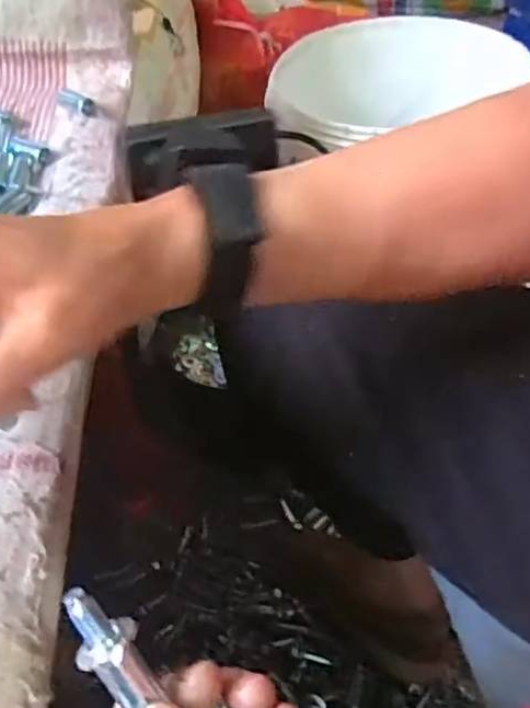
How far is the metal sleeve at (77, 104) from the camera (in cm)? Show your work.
Opposite edges: (57, 94), (97, 112)
Physical size ~ 3.3 cm
Apparent size = sqrt((97 - 57)**2 + (112 - 94)**2) = 44 px
Focal length ~ 670 px
Depth = focal length * physical size / apparent size = 670 * 3.3 / 44 = 50.2 cm
